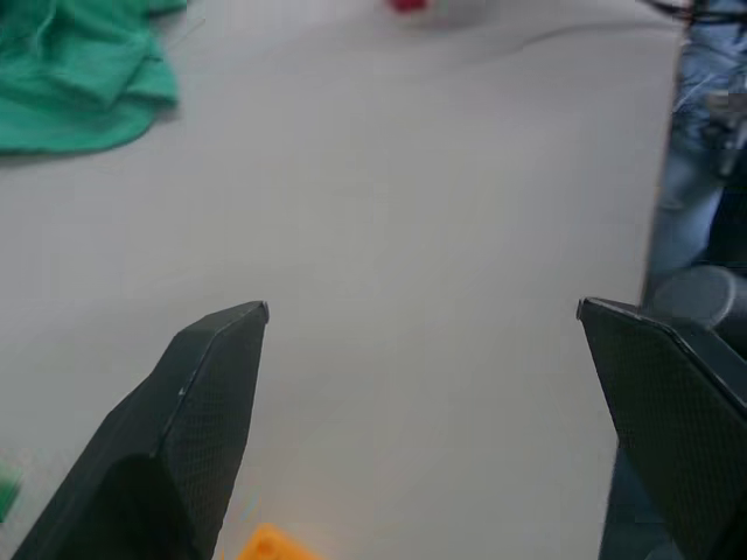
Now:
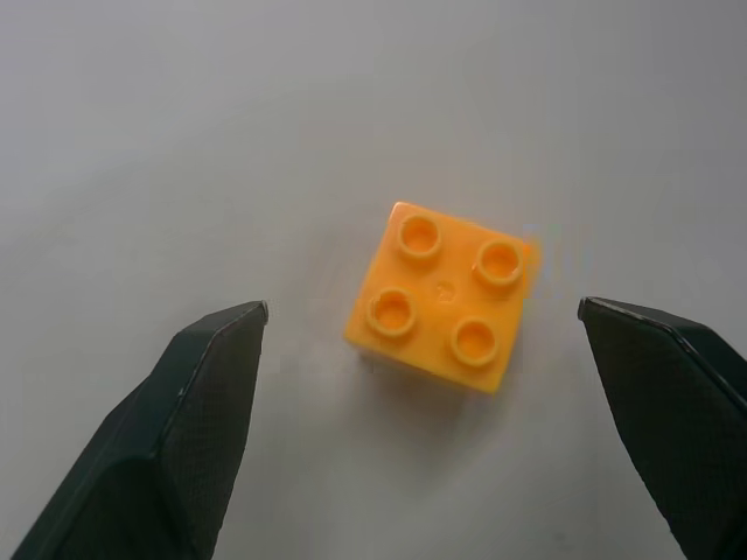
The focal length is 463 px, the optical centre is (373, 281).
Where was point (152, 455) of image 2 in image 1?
on the gripper
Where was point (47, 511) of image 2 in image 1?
on the gripper
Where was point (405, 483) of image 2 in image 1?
out of view
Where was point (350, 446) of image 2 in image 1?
out of view
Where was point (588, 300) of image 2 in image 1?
on the gripper
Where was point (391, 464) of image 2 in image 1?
out of view
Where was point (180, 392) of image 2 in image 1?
on the gripper
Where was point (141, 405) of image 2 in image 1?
on the gripper
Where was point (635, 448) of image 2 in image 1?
on the gripper
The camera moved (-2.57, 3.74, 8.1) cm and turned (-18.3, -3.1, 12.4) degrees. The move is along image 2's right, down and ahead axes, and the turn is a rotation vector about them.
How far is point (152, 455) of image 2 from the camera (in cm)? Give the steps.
Same point in image 1: it moves with the camera, so can't triangulate
Depth ~ 5.5 cm
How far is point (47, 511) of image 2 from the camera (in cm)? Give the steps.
Same point in image 1: it moves with the camera, so can't triangulate
Depth ~ 5.2 cm
